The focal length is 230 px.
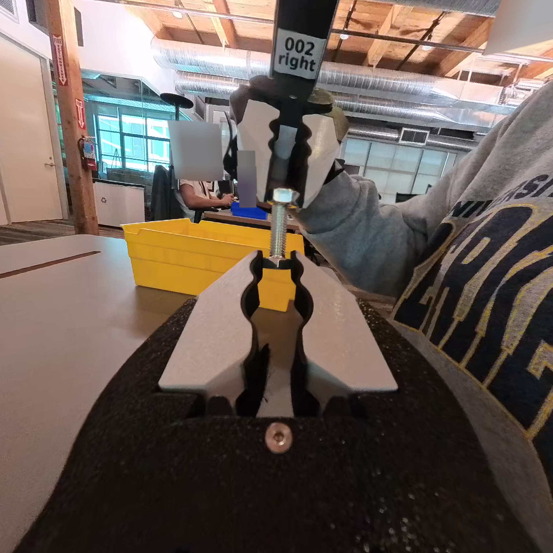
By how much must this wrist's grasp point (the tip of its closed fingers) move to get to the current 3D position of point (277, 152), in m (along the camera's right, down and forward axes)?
(0.000, -0.099, 0.061)

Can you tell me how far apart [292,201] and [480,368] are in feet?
0.662

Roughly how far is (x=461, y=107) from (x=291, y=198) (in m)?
5.762

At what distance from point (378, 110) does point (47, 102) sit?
5.595 m

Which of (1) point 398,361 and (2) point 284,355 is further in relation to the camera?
(2) point 284,355

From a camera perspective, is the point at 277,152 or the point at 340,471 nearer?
the point at 340,471

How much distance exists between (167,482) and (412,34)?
5252 millimetres

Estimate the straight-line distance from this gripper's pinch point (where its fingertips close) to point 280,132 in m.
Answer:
0.121

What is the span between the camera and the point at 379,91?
3.948 meters

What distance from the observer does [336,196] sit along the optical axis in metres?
0.279

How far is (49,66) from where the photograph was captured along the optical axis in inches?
140.45

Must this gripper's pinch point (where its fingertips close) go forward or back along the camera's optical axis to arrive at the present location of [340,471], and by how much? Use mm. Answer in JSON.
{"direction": "back", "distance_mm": 107}

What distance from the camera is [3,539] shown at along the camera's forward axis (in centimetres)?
10.9

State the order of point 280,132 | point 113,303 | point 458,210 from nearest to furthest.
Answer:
point 280,132 → point 458,210 → point 113,303

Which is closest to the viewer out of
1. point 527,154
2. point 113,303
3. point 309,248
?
point 527,154

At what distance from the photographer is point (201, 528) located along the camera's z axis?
3.8 centimetres

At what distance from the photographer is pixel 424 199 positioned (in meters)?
0.336

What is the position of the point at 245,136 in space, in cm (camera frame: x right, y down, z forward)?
(-1.9, -8.6, 14.3)

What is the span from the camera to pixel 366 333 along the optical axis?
0.261 feet

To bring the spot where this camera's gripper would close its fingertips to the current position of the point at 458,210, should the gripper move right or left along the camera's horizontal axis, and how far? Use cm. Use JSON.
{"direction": "right", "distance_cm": 21.1}

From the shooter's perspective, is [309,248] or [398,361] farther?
[309,248]

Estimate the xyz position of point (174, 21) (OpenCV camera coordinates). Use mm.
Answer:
(-1720, -4304, 3920)

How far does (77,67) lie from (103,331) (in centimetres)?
397.3

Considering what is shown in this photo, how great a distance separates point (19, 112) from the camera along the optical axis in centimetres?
329.7

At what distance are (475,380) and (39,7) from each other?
5.887 metres

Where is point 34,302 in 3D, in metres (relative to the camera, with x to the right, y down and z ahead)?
(-0.318, 0.034, 0.305)

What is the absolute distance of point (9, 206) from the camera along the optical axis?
3.328 m
